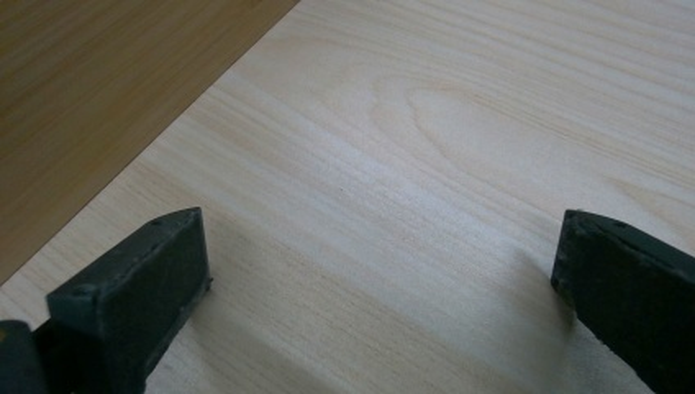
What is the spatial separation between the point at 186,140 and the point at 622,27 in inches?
6.83

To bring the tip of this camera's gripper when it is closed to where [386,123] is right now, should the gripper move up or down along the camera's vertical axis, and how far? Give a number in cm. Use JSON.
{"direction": "up", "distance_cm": 3.1}

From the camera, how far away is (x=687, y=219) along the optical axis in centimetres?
10.3

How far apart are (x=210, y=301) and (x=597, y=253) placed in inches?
3.59

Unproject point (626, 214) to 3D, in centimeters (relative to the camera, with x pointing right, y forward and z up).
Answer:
(8.3, 10.5, -0.5)

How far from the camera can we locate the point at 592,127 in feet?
0.392

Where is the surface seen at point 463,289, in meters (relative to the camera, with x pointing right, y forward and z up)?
(0.031, 0.095, -0.025)

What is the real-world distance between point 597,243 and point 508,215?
0.034 meters

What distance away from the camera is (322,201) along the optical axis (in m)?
0.108

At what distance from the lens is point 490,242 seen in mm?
101

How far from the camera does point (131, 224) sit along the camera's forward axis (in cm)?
10.5

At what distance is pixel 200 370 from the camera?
87mm

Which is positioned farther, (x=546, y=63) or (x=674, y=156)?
(x=546, y=63)

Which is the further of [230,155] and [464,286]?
[230,155]

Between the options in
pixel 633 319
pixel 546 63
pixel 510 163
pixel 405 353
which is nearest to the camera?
pixel 633 319

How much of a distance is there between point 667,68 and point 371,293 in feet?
0.458

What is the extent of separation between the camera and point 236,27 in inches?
4.97

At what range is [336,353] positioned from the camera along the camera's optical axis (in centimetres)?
8.9

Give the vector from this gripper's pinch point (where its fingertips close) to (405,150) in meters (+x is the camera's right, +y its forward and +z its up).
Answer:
(0.010, 0.004, 0.022)

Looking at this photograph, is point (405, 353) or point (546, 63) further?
point (546, 63)

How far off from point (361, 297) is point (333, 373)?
0.064 feet

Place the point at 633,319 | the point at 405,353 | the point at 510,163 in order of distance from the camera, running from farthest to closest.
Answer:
the point at 510,163
the point at 405,353
the point at 633,319

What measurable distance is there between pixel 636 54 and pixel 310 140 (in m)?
0.129

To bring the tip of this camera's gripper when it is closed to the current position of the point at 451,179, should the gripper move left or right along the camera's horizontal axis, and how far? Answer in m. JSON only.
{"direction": "right", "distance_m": 0.024}

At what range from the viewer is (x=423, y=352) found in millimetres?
88

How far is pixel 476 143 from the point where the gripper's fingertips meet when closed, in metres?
0.042

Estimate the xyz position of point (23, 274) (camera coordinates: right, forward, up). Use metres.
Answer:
(-0.089, 0.098, -0.022)
